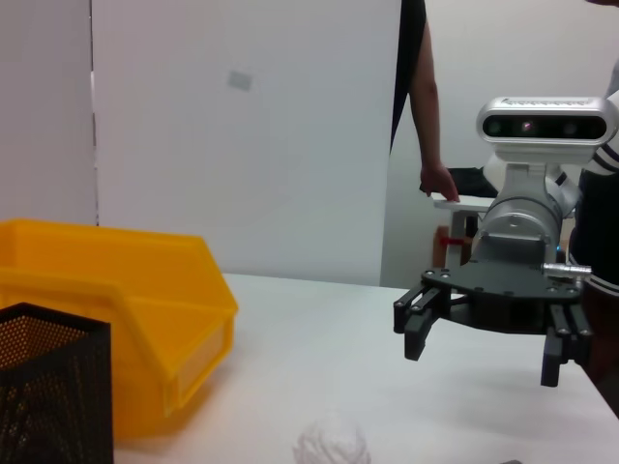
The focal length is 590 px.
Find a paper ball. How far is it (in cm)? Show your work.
Location: (329, 448)
Endpoints: (297, 438), (365, 438)
Apparent size = 365 - 297 = 68 px
True size ~ 4.9 cm
Distance from the camera = focal length * true size / apparent size = 590 * 4.9 / 68 = 42.5 cm
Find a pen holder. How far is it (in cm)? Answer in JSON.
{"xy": [48, 388], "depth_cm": 30.0}
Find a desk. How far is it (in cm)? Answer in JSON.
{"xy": [464, 204], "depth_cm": 198.4}
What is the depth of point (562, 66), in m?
2.46
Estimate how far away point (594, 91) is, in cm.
247.1
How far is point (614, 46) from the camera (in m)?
2.41
